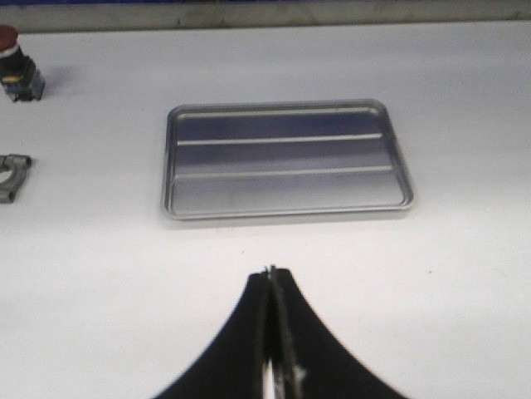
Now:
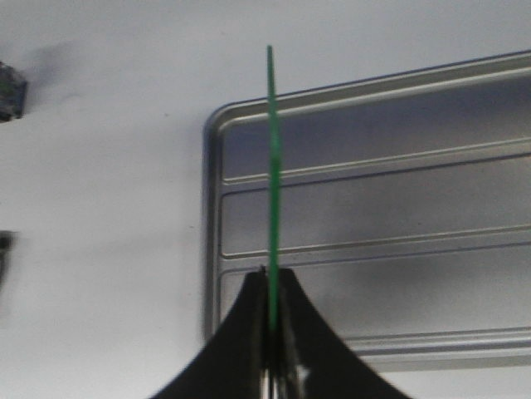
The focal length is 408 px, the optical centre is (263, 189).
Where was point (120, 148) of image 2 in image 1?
[112, 123]
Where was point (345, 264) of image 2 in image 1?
[243, 180]
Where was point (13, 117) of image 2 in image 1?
[35, 99]
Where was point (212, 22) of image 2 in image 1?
[175, 68]
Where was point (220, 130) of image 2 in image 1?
[177, 118]
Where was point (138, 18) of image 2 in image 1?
[127, 60]
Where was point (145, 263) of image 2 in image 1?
[126, 179]
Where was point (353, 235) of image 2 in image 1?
[247, 168]
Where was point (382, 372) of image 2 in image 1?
[257, 224]
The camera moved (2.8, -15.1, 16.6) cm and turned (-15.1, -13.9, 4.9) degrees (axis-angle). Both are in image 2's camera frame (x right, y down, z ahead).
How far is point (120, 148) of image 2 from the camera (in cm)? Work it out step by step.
Match in image 1: (112, 123)
Lens distortion: small
With the camera's turn undone = (112, 123) rotated by (15.1, 13.9, -4.9) degrees = (201, 22)
Disparity in y = 22 - 148 = -126 px
Pixels from centre = 22 - 189 = -167 px
Depth = (focal length * move down - pixels from centre * move ahead) / disparity = (408 * (-15.1) - (-167) * 16.6) / (-126) = (-6160.8 - (-2772.2)) / (-126) = -3388.6 / (-126) = 26.9 cm
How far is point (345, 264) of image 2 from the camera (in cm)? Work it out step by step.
Match in image 1: (243, 180)
Lens distortion: small
With the camera's turn undone = (243, 180) rotated by (15.1, 13.9, -4.9) degrees = (339, 65)
Disparity in y = 65 - 264 = -199 px
Pixels from centre = 65 - 189 = -124 px
Depth = (focal length * move down - pixels from centre * move ahead) / disparity = (408 * (-15.1) - (-124) * 16.6) / (-199) = (-6160.8 - (-2058.4)) / (-199) = -4102.4 / (-199) = 20.6 cm
